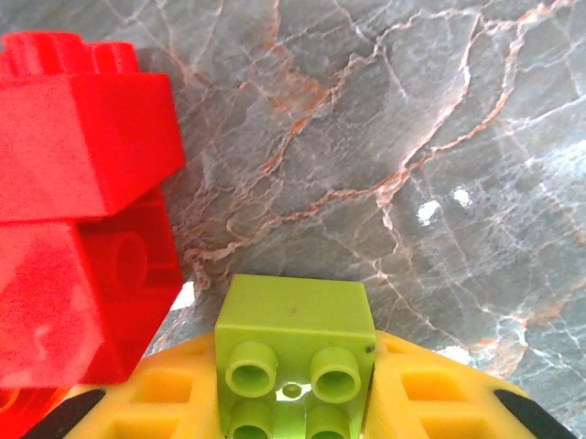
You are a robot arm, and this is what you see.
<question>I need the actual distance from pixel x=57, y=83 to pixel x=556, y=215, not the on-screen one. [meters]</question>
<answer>distance from pixel x=57, y=83 to pixel x=556, y=215 is roughly 0.097 meters</answer>
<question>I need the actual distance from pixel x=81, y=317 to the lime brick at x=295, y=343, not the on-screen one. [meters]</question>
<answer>distance from pixel x=81, y=317 to the lime brick at x=295, y=343 is roughly 0.038 meters</answer>
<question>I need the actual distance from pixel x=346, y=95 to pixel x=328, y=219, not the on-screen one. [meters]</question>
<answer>distance from pixel x=346, y=95 to pixel x=328, y=219 is roughly 0.027 meters</answer>
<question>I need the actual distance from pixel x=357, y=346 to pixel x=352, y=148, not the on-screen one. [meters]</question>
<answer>distance from pixel x=357, y=346 to pixel x=352, y=148 is roughly 0.041 meters</answer>
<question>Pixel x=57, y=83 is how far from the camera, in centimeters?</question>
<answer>Measured from the camera, pixel x=57, y=83 is 4.4 centimeters away.</answer>
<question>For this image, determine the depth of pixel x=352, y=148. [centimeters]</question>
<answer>In camera coordinates, pixel x=352, y=148 has a depth of 7.7 centimeters.</answer>
